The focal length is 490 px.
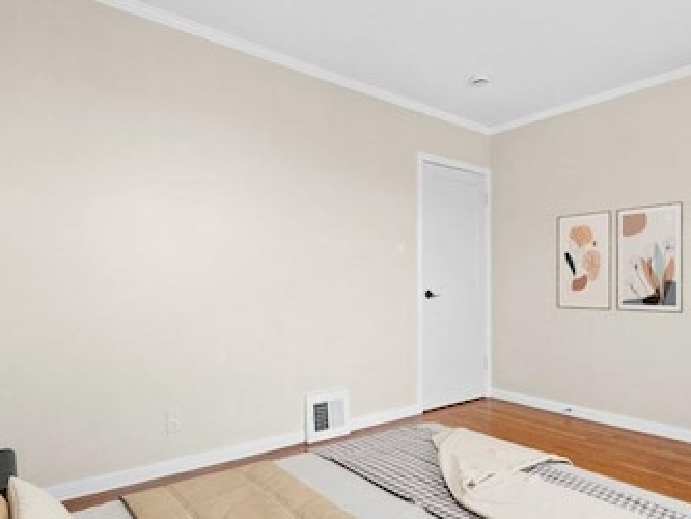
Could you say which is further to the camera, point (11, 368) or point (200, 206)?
point (200, 206)

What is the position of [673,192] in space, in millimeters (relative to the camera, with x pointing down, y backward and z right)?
(-483, -3419, 2398)

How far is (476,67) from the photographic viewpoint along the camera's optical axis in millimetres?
3494

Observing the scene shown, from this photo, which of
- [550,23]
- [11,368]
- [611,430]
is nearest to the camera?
[11,368]

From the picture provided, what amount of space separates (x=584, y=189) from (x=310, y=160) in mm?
2259

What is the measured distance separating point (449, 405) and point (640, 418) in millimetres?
1539

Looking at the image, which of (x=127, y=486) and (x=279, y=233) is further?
(x=279, y=233)

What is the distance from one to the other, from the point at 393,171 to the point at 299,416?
2.04 metres

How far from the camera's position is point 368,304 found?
3.82m

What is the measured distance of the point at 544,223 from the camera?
4.25 meters

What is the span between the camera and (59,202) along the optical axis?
2615mm

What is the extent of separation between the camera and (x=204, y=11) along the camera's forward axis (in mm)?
2920

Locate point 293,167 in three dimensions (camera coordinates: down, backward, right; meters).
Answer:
(-0.63, -3.46, -0.33)

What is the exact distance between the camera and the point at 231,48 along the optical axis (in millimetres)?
3213

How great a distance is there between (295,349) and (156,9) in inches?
86.8

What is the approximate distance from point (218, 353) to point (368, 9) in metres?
2.21

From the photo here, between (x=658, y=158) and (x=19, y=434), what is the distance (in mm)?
4327

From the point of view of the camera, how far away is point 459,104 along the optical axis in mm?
4202

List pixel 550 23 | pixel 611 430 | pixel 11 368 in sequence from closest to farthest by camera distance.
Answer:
pixel 11 368
pixel 550 23
pixel 611 430

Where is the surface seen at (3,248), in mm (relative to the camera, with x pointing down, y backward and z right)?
(-44, -2466, -1606)

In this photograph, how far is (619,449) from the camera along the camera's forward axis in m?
3.17

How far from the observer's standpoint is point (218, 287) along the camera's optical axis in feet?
10.2

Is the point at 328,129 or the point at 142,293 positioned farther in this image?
the point at 328,129
